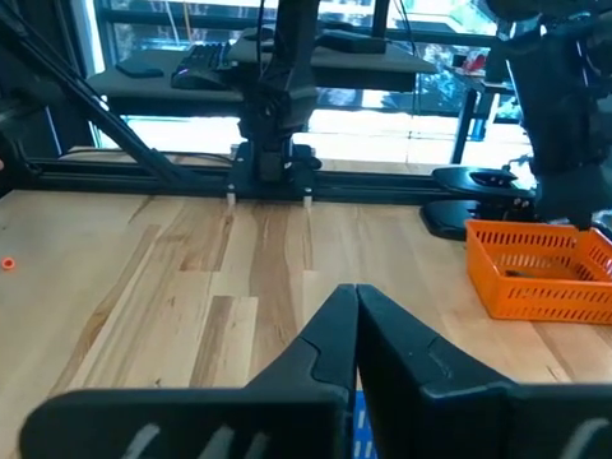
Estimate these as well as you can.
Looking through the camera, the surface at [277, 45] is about 51 centimetres away.
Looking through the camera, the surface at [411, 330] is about 8 centimetres away.
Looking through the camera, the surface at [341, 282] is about 44 centimetres away.
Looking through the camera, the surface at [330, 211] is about 58 centimetres away.
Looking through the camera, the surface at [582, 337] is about 38 centimetres away.
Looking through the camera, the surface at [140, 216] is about 54 centimetres away.
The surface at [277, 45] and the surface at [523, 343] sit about 43 centimetres from each other.
